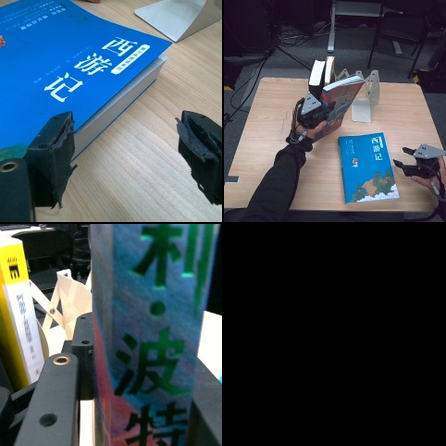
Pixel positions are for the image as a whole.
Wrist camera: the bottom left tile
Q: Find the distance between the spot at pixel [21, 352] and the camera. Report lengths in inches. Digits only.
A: 5.2
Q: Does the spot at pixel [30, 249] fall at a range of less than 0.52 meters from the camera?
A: No
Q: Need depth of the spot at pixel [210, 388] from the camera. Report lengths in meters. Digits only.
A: 0.063
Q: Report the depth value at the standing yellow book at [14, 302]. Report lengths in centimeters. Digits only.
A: 11.4
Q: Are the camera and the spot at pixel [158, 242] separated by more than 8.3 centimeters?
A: No
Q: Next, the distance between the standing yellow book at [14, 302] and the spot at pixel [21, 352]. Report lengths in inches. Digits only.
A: 1.4
